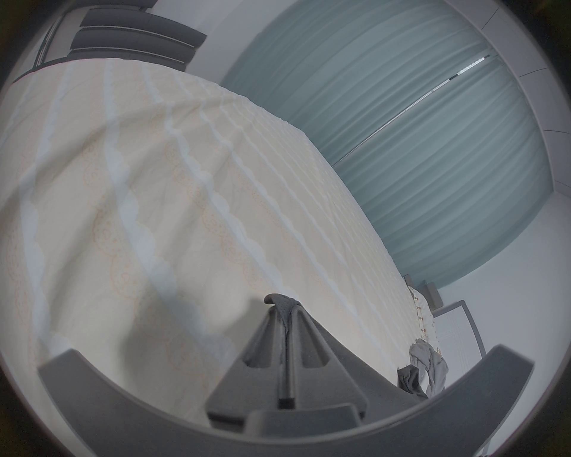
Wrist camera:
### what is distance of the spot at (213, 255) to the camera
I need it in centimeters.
10.7 centimeters

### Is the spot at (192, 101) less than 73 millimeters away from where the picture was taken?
No

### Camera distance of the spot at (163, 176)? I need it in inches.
4.0 inches

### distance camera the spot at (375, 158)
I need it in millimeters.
1050 millimeters

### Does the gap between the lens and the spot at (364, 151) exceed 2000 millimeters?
No

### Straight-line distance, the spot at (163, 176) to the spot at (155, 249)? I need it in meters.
0.063 meters

